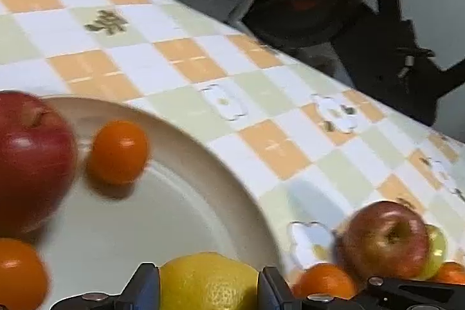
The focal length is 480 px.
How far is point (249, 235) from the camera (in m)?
0.29
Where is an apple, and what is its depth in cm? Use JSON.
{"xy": [15, 160], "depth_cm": 18.9}
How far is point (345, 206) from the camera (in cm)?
40.3
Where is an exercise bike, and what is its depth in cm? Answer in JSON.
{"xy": [381, 40], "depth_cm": 133.7}
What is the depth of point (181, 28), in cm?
45.7
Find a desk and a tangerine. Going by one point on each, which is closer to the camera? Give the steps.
Desk: pixel (102, 38), depth: about 38.2 cm
Tangerine: pixel (118, 152), depth: about 26.5 cm
Depths: 26.5 < 38.2
Closer: tangerine
